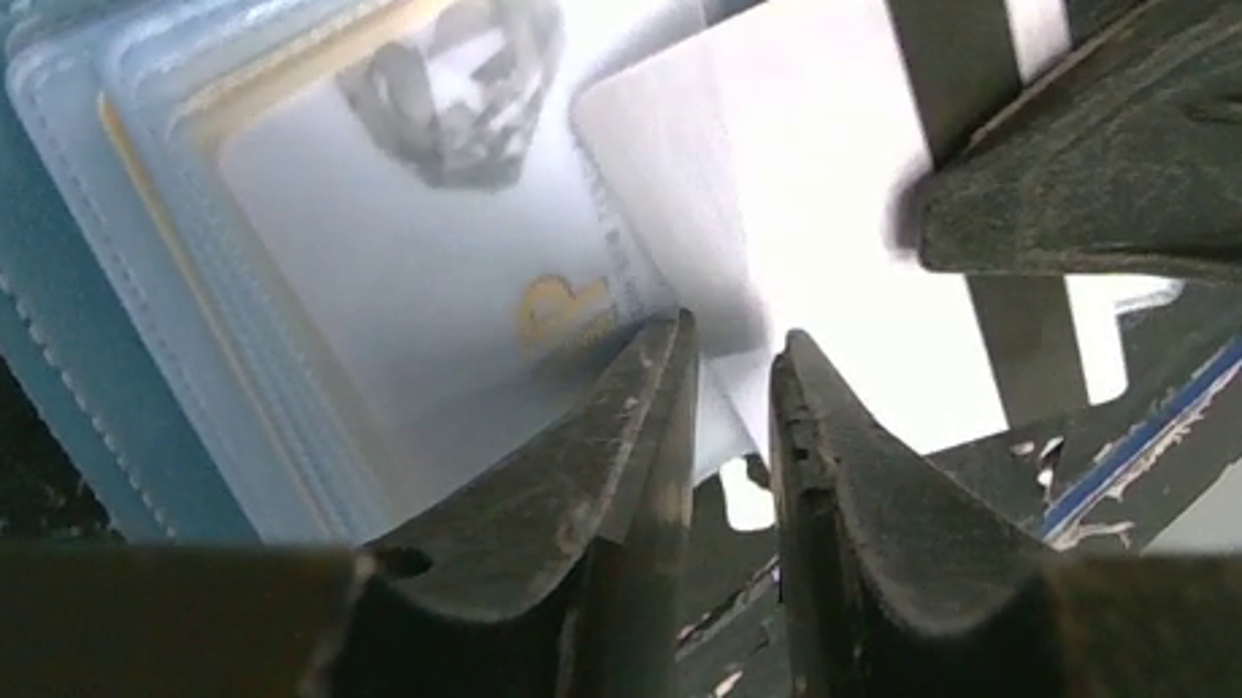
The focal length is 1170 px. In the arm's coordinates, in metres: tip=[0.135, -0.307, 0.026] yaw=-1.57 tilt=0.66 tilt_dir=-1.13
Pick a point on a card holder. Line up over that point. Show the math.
Card holder: pixel (47, 82)
Spot straight below the gripper: (714, 334)
Error right in the image ≈ -0.061 m
Error up in the image ≈ 0.054 m
Image right, in the arm's axes = (cos(yaw), sin(yaw)) = (cos(-1.57), sin(-1.57)) = (0.001, -1.000)
Image up, in the arm's axes = (-sin(yaw), cos(yaw)) = (1.000, 0.001)
Move = error right × image right + error up × image up = -0.061 × (0.001, -1.000) + 0.054 × (1.000, 0.001) = (0.054, 0.061) m
Goal = tip + move = (0.135, -0.307) + (0.054, 0.061) = (0.189, -0.246) m
Length of the move = √(0.054² + 0.061²) = 0.081 m
Lined up before moving (within 0.02 m)? 0.081 ≥ 0.02, so no
